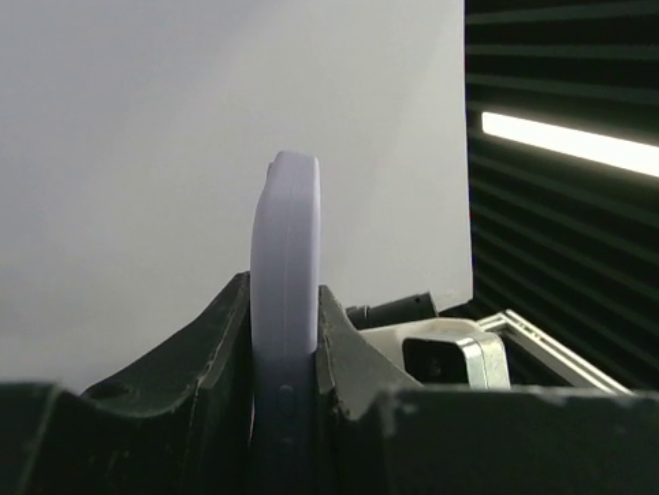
1. Measure point x=615, y=337 to point x=347, y=104, straight line. Answer in mm. A rough figure will do.
approx. 2190 mm
2. please estimate depth for point x=347, y=104
Answer in mm. A rough figure will do.
approx. 869 mm
3. How far does the camera sit from point x=648, y=116, in mm? A rough figure will do.
approx. 2032 mm
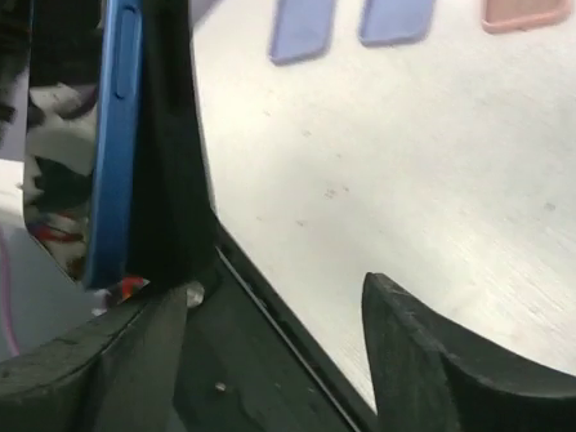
4. Measure point x=39, y=70 to point x=143, y=185, straight line. Answer in mm. A rough figure will do.
approx. 59 mm
5. please estimate depth for point x=443, y=241
Answer in mm. A rough figure will do.
approx. 440 mm
6. How far does the camera sit from point x=39, y=70, in mm? A rough figure will do.
approx. 139 mm
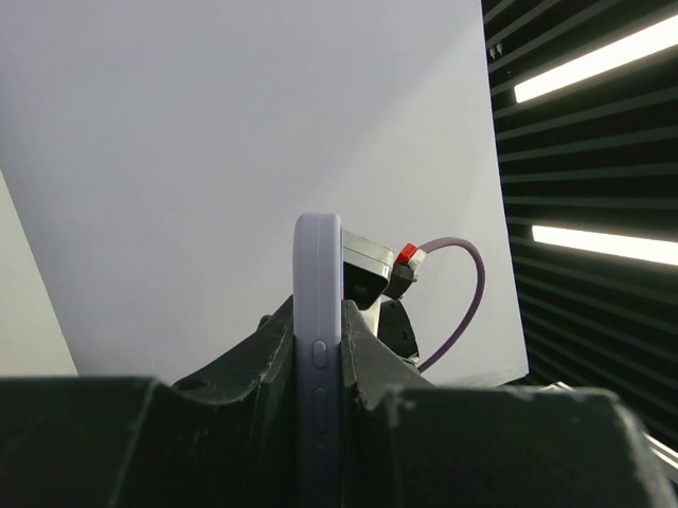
7. Measure point x=417, y=215 to point x=346, y=69, straight line. Answer in mm. A rough figure will do.
approx. 333 mm
8. please estimate depth for point x=104, y=203
Answer in mm. A rough figure will do.
approx. 760 mm
9. How far does the camera sit from point x=417, y=215, in mm? A rough figure will do.
approx. 907 mm
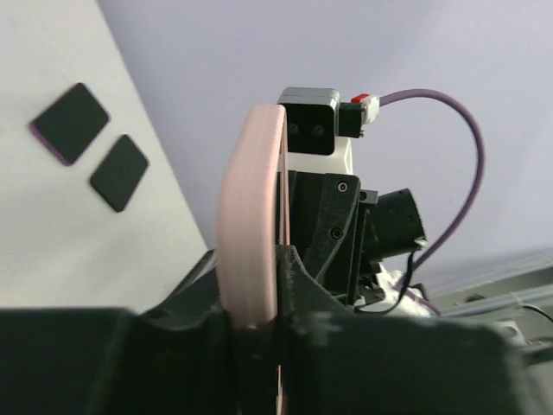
10. Measure point x=180, y=192 to point x=76, y=274, straight line. Answer in mm. A rough figure will do.
approx. 332 mm
11. please estimate depth for point x=239, y=49
Answer in mm. A rough figure will do.
approx. 692 mm
12. How far does the camera sit from point x=76, y=274, in mm? A rough figure will do.
approx. 424 mm
